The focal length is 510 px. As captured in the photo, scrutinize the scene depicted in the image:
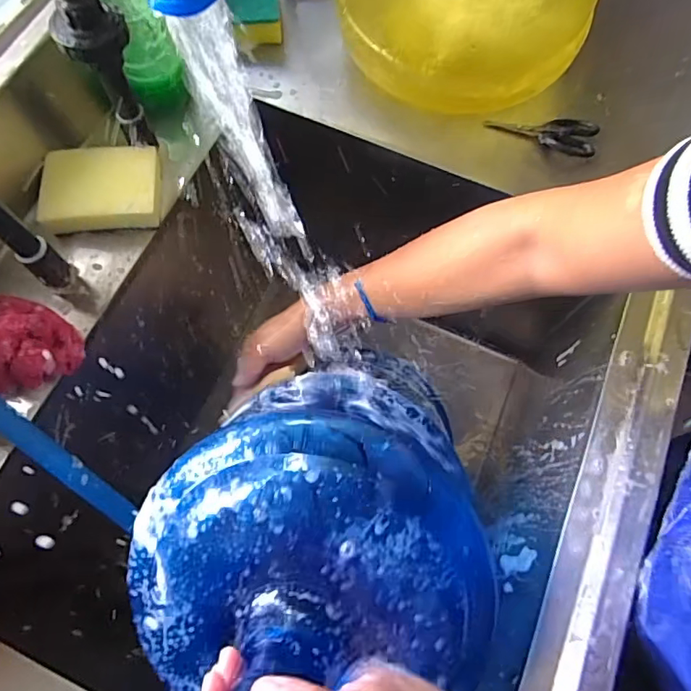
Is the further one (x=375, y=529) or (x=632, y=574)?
(x=632, y=574)

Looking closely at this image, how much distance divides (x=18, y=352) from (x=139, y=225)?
0.15 metres

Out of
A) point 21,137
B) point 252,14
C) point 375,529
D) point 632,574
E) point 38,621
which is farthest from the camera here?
point 252,14

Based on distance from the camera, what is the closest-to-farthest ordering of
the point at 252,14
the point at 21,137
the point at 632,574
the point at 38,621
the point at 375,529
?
the point at 375,529
the point at 632,574
the point at 38,621
the point at 21,137
the point at 252,14

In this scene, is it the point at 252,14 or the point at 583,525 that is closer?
the point at 583,525

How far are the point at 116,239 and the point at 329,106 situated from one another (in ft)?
0.83

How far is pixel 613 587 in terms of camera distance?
15.04 inches

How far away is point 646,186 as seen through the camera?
28.7 cm

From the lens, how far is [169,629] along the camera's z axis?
32.5 centimetres

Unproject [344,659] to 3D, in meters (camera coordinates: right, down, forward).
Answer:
(-0.001, 0.182, 0.299)

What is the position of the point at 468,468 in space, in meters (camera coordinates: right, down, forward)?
(0.179, 0.179, 0.747)

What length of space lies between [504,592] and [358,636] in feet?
0.64

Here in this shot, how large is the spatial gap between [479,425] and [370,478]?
0.49 m

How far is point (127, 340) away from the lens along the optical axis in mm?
517

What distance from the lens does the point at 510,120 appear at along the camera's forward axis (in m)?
0.53

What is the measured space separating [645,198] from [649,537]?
0.855 ft

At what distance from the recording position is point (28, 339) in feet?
1.36

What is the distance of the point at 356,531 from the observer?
0.30 meters

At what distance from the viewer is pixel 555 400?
0.52m

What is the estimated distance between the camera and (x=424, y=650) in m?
0.31

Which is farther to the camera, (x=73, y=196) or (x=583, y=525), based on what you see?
(x=73, y=196)

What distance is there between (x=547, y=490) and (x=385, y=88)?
1.364ft

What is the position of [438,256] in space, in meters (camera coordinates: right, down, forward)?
(0.078, -0.074, 0.432)
